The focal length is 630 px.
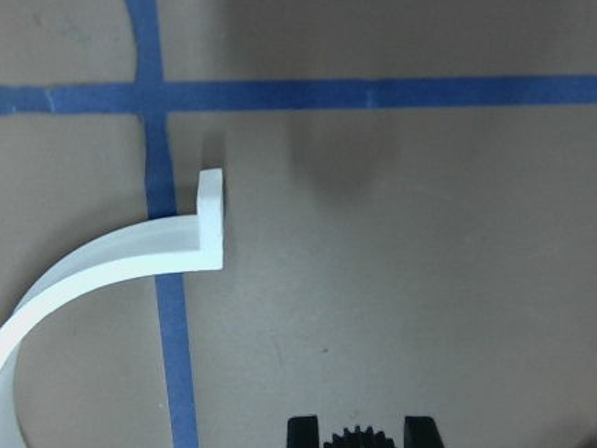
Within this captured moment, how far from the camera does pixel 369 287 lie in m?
0.23

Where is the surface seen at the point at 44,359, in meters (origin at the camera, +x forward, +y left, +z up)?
(0.238, 0.095, -0.051)

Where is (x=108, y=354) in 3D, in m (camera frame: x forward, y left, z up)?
(0.239, 0.071, -0.049)

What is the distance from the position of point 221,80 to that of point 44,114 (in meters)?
0.06

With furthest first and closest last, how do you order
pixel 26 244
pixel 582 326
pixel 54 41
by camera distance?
pixel 582 326
pixel 26 244
pixel 54 41

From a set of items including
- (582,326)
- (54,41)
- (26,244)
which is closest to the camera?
(54,41)

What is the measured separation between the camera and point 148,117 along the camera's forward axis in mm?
207

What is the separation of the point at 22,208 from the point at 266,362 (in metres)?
0.10

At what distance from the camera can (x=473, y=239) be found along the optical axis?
0.753 feet

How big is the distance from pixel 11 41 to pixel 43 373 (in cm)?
12.1

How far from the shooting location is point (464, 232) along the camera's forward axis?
228 mm

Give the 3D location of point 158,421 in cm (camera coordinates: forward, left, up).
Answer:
(25.1, 5.5, -7.8)

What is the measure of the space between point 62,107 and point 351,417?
0.16 m

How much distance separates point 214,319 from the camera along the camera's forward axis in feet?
0.77

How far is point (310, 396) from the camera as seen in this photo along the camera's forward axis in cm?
25.1

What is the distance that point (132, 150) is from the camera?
21.1 centimetres

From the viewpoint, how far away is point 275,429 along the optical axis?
25.6 centimetres

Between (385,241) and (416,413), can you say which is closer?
(385,241)

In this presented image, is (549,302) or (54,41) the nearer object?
(54,41)

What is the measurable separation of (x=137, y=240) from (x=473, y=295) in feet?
0.41

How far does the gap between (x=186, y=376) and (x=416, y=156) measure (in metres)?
0.12

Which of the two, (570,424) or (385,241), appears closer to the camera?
(385,241)

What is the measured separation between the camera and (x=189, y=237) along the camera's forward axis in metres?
0.20
